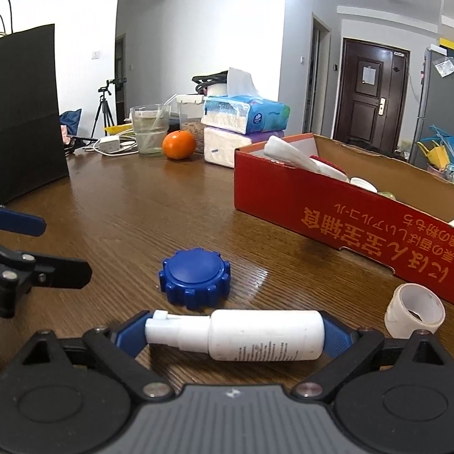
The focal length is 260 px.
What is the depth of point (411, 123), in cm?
309.9
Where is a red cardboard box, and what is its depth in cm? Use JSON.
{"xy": [356, 224], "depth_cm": 21.5}
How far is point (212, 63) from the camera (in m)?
2.459
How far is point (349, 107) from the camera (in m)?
3.634
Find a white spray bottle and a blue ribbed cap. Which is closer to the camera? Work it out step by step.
White spray bottle: pixel (251, 335), depth ≈ 11.5 cm
Blue ribbed cap: pixel (195, 278), depth ≈ 17.7 cm
Depths: 11.5 < 17.7
Closer to the camera: white spray bottle
